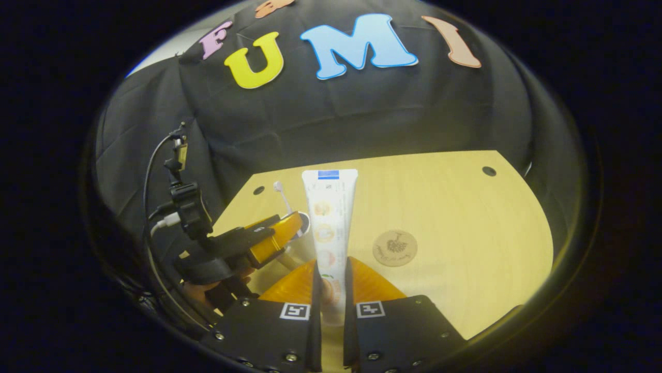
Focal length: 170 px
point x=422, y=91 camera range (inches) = 15.3
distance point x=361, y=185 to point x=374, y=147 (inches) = 8.9
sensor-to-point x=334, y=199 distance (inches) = 3.9
